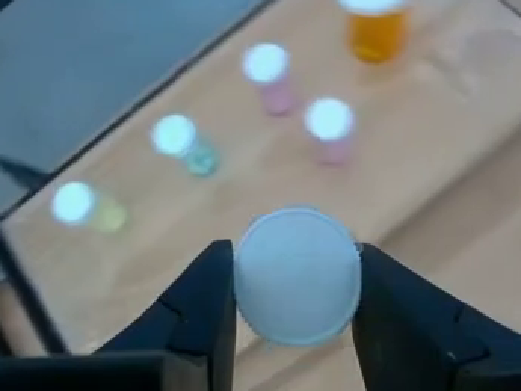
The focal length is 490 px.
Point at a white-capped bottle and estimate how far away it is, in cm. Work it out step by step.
Position in the image: (296, 275)
Edges: (297, 207), (297, 346)
Apparent size = 346 - 207 = 139 px
Actual size: about 2.8 cm
Distance from the camera = focal length * actual size / apparent size = 490 * 2.8 / 139 = 9.9 cm
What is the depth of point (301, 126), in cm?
36.0
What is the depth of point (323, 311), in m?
0.097
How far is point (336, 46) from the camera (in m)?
0.371
